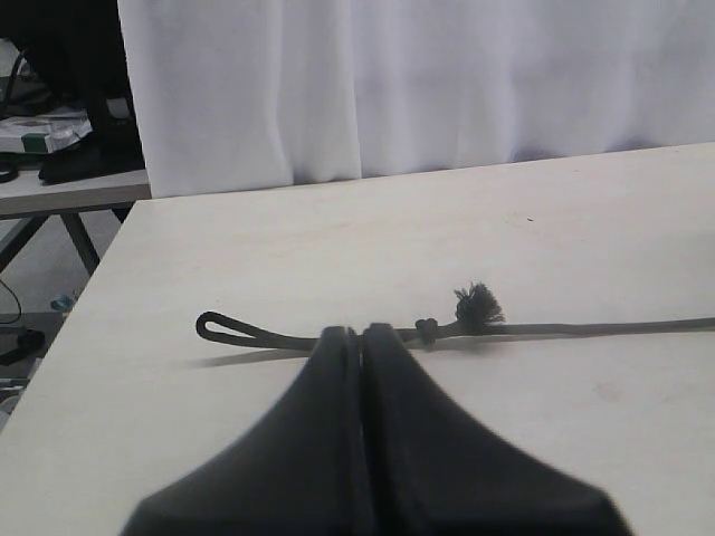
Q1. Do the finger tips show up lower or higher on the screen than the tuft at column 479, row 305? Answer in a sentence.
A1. The finger tips are lower in the image.

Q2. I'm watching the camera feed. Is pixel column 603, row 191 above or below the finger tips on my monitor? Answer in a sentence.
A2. In the photo, pixel column 603, row 191 is above the finger tips.

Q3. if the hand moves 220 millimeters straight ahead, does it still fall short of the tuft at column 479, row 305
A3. Yes.

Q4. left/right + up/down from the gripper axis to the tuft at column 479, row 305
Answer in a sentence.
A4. It's 97 millimeters right and 129 millimeters down in the gripper's frame.

